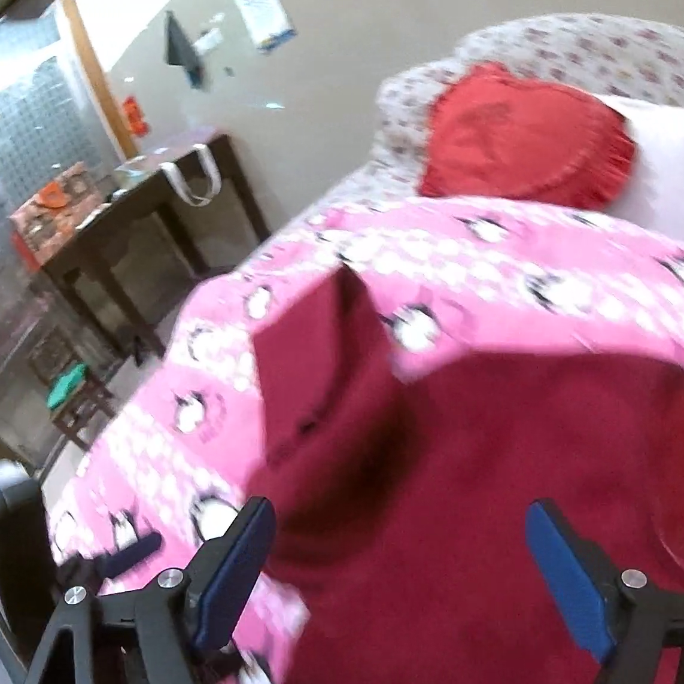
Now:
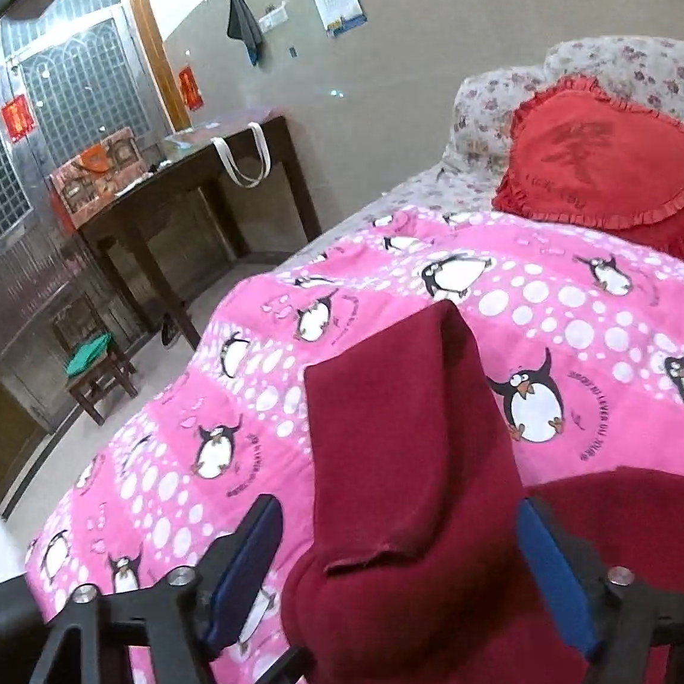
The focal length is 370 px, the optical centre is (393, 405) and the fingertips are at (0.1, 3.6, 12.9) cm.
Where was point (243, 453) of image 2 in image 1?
[211, 409]
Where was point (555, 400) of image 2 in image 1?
[432, 322]
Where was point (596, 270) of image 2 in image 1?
[472, 225]
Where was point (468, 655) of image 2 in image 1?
[380, 513]
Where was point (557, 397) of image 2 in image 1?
[433, 319]
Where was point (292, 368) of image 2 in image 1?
[245, 341]
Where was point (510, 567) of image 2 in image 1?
[396, 430]
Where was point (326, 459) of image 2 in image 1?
[268, 391]
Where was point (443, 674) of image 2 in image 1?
[363, 532]
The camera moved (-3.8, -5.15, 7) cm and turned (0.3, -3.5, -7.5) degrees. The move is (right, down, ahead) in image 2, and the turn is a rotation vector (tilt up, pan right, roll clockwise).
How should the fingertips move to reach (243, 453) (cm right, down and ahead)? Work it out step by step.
Same point in image 1: (211, 409)
Lens distortion: too large to triangulate
Depth ≈ 25.6 cm
Right of the camera ≈ -11.1 cm
Down from the camera ≈ 3.6 cm
Offset = (right, down, depth) - fingertips = (-11.1, 3.6, 25.6) - (0.1, 3.6, 12.9) = (-11.2, 0.0, 12.7) cm
If I closed now, would that point be between the fingertips? no
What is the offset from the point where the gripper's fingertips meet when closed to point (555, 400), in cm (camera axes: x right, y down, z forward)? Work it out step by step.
Same point in image 1: (432, 322)
Lens distortion: too large to triangulate
Depth ≈ 18.8 cm
Right of the camera ≈ 8.8 cm
Down from the camera ≈ -0.3 cm
Offset = (right, down, depth) - fingertips = (8.8, -0.3, 18.8) - (0.1, 3.6, 12.9) = (8.7, -3.9, 5.9) cm
If I closed now, would that point be between the fingertips? no
